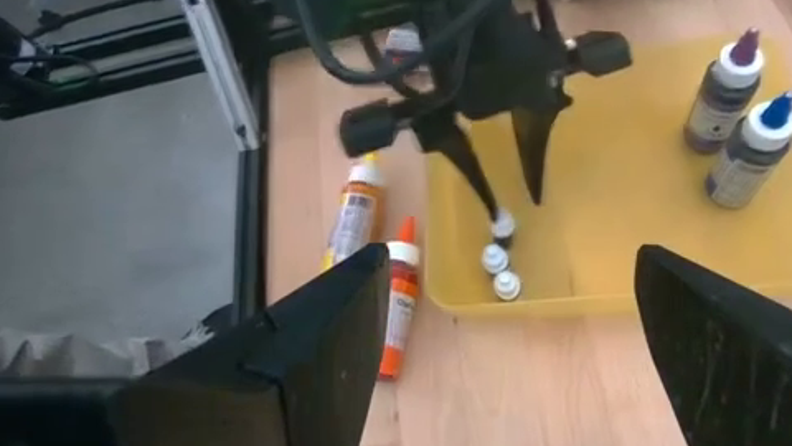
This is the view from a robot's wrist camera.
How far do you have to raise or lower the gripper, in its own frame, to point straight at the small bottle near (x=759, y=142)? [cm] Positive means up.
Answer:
-3.7
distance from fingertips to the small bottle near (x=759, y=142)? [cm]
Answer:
27.4
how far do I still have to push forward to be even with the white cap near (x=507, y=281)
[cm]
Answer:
23.8
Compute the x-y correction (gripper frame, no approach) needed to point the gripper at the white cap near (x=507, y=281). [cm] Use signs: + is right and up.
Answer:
[1.6, -14.7]
